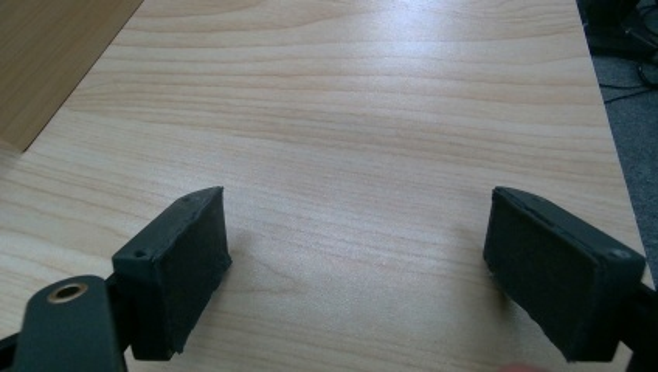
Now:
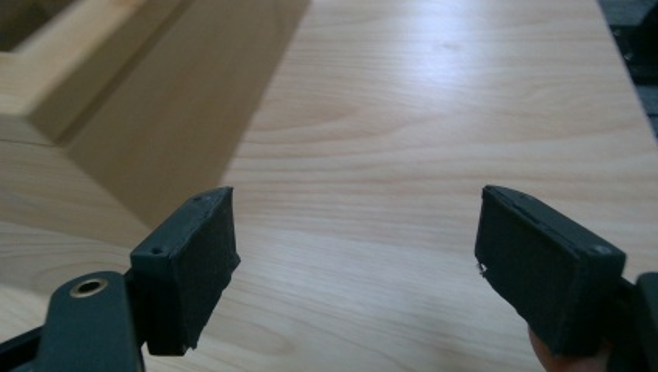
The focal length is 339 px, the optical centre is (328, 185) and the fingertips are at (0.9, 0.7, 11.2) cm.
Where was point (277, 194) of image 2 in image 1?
[157, 86]
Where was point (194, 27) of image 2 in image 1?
out of view
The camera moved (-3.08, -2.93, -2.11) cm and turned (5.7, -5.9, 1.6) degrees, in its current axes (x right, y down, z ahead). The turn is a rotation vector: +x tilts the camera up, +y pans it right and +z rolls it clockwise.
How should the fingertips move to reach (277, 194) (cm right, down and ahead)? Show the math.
In image 1: (157, 86)
Lens distortion: small
Corrected for the turn = (157, 86) rotated by (-5.7, 5.9, -1.6) degrees = (200, 129)
Shift in x = 200 - 277 = -77 px
Pixels from centre = 200 - 328 = -128 px
Depth = (focal length * move right - pixels from centre * move ahead) / shift = (339 * (-3.08) - (-128) * (-2.11)) / (-77) = (-1044.12 - 270.08) / (-77) = -1314.2 / (-77) = 17.1 cm
Right of the camera = (x - centre x) * depth / focal length = (277 - 328) * 17.1 / 339 = -2.6 cm
Down from the camera = (y - centre y) * depth / focal length = (194 - 185) * 17.1 / 339 = 0.5 cm
Offset = (right, down, depth) - fingertips = (-2.6, 0.5, 17.1) - (0.9, 0.7, 11.2) = (-3.5, -0.2, 5.9) cm
Between the fingers? no
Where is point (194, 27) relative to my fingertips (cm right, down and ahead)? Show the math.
In image 1: out of view, so can't triangulate
Estimated depth: about 13.9 cm
Right of the camera = (x - centre x) * depth / focal length = (194 - 328) * 13.9 / 339 = -5.5 cm
Down from the camera = (y - centre y) * depth / focal length = (27 - 185) * 13.9 / 339 = -6.5 cm
Offset = (right, down, depth) - fingertips = (-5.5, -6.5, 13.9) - (0.9, 0.7, 11.2) = (-6.4, -7.2, 2.7) cm
Between the fingers? no
